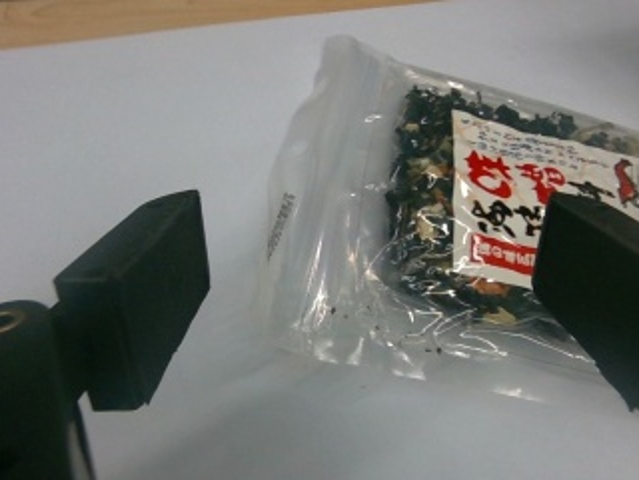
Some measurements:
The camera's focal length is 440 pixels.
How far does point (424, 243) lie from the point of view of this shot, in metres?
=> 0.168 metres.
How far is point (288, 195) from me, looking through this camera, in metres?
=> 0.188 metres.
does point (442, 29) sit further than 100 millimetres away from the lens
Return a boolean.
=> True
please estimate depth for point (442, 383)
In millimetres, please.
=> 157 millimetres.
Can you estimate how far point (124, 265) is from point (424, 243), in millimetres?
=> 120 millimetres.
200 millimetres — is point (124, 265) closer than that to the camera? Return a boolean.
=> True
